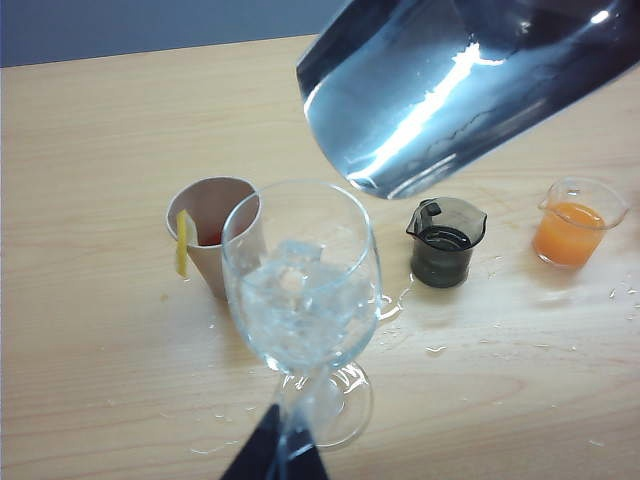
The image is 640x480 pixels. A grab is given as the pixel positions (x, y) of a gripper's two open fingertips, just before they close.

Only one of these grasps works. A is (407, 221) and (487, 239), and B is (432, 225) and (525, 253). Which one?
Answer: A

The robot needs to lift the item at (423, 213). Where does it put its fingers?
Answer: [[396, 236], [489, 256]]

